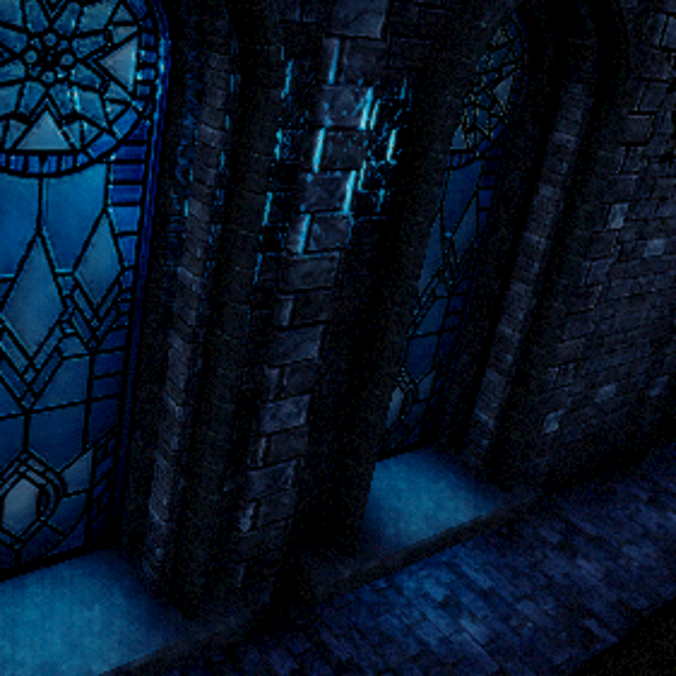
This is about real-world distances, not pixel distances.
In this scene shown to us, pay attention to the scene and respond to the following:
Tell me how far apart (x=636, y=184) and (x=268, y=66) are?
162 inches

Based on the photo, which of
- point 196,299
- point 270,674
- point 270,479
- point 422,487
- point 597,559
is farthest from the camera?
point 597,559

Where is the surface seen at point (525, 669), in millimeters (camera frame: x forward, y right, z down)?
(6013, 1290, 2292)

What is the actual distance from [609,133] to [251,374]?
3.06m

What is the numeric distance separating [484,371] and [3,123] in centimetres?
438

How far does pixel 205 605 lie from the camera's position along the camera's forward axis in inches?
197

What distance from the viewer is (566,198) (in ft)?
19.0

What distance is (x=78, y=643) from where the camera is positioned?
4.53m

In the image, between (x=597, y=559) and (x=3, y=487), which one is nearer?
(x=3, y=487)

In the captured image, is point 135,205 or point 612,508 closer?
point 135,205

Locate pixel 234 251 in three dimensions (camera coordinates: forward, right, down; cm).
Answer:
(389, -54, -46)

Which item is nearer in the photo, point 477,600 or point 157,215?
point 157,215

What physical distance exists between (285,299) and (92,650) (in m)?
2.26

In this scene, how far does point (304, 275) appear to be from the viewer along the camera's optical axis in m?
4.46

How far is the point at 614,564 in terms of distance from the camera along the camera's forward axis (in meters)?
7.30

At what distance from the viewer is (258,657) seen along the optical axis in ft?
18.2

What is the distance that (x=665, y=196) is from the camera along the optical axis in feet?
22.6

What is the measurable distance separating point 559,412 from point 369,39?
432 centimetres

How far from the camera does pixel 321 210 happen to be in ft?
14.1

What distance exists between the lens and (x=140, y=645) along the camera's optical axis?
4645 mm

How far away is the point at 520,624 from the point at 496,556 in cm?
72

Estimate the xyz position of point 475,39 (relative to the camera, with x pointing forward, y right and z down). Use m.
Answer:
(4.21, 0.76, -1.69)

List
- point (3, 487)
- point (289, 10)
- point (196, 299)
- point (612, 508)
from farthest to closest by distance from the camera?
1. point (612, 508)
2. point (3, 487)
3. point (196, 299)
4. point (289, 10)
